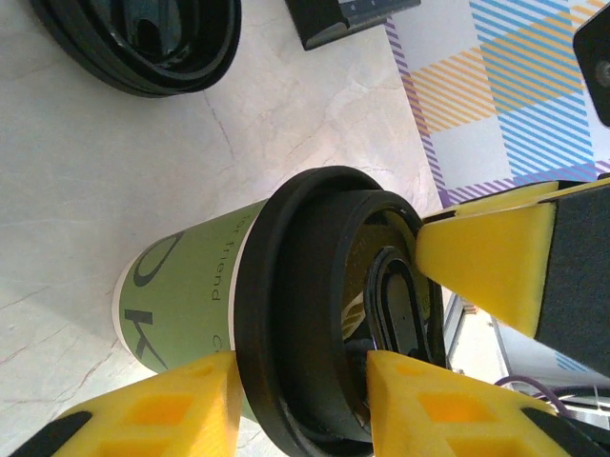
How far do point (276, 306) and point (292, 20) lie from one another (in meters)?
0.269

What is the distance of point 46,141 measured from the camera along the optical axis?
0.152m

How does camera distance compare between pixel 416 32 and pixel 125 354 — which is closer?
pixel 125 354

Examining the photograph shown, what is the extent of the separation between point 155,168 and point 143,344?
0.290 ft

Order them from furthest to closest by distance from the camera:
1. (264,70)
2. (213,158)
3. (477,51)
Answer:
(477,51) → (264,70) → (213,158)

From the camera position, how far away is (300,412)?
0.092 m

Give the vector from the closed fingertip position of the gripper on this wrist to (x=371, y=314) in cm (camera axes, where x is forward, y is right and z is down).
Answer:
(0.9, 1.9, -1.2)

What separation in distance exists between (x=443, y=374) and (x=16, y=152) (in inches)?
6.53

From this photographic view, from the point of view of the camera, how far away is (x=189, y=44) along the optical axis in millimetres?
185

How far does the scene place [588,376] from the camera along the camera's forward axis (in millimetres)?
592

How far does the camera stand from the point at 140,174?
18.1cm

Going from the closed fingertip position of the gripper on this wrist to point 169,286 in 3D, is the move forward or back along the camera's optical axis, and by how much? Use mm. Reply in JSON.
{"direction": "forward", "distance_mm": 35}

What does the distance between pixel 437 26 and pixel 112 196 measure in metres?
0.447

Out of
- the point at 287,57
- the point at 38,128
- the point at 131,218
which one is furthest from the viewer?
the point at 287,57

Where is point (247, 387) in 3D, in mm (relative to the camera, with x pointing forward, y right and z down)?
(88, -12, 37)

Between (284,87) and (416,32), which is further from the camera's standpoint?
(416,32)

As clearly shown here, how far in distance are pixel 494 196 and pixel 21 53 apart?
204 mm

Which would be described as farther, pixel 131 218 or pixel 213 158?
pixel 213 158

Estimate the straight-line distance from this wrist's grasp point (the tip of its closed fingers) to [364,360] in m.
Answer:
0.016

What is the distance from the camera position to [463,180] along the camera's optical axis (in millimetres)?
534

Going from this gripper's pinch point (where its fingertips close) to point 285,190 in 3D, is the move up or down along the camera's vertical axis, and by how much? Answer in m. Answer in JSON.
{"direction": "up", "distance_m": 0.046}

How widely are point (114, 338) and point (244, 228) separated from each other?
95mm

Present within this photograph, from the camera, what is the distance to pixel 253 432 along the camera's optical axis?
21.6 cm

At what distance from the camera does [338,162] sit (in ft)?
1.036

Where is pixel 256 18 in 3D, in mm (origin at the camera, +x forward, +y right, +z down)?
(258, -30, -147)

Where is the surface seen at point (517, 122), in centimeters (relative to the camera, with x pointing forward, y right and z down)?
(46.4, 27.2, -13.4)

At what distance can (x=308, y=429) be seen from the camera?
9.4 centimetres
